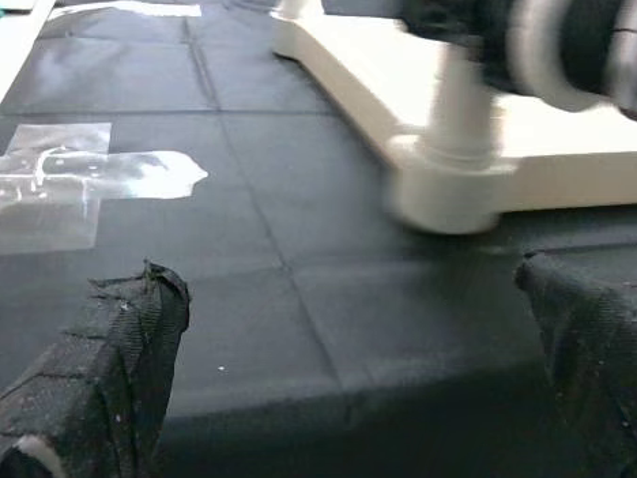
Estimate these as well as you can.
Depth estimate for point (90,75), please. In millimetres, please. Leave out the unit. 445
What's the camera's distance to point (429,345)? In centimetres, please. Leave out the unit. 21.4
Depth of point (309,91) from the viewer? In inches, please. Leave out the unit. 18.3
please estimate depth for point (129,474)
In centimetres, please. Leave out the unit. 7.8
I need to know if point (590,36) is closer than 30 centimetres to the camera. yes
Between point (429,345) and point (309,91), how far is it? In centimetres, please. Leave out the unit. 30.4
